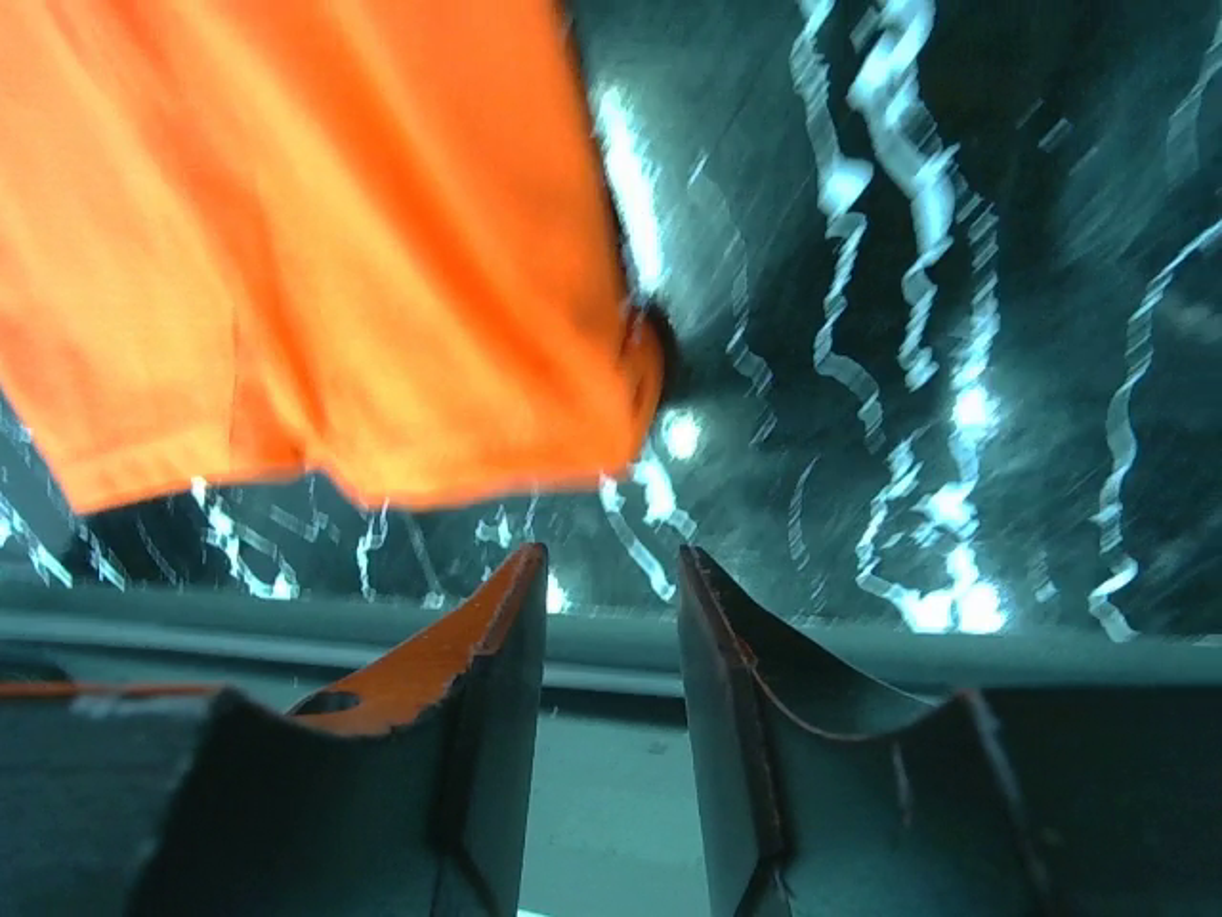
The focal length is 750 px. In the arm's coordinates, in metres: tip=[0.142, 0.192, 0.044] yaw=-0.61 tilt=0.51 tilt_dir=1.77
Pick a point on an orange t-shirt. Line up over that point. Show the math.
Orange t-shirt: pixel (308, 230)
Going straight down, the gripper lands at: (667, 477)
Gap right in the image ≈ -0.078 m
Gap up in the image ≈ 0.055 m
Image right, in the arm's axes = (cos(yaw), sin(yaw)) = (cos(-0.61), sin(-0.61)) = (0.820, -0.573)
Image up, in the arm's axes = (-sin(yaw), cos(yaw)) = (0.573, 0.820)
Move = gap right · image right + gap up · image up = -0.078 · (0.820, -0.573) + 0.055 · (0.573, 0.820) = (-0.032, 0.090) m
New position = tip + move = (0.142, 0.192) + (-0.032, 0.090) = (0.110, 0.282) m
Length of the move = √((-0.032)² + 0.090²) = 0.096 m
Already lined up (within 0.02 m)? 0.096 ≥ 0.02, so no
